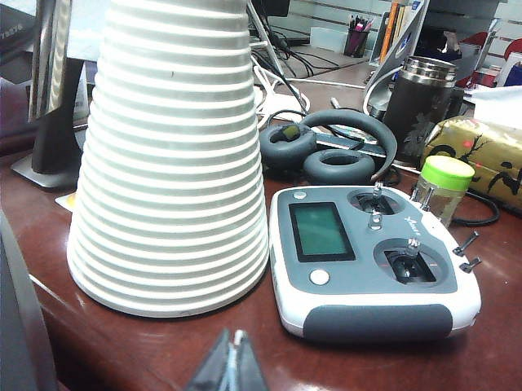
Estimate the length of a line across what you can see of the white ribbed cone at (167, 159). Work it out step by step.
Actual span ≈ 12.6 cm
Edge pixels: (81, 159), (260, 159)
Span in pixels = 260 - 81 = 179 px
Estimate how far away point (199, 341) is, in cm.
25.9
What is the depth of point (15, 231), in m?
0.34
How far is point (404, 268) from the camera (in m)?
0.28
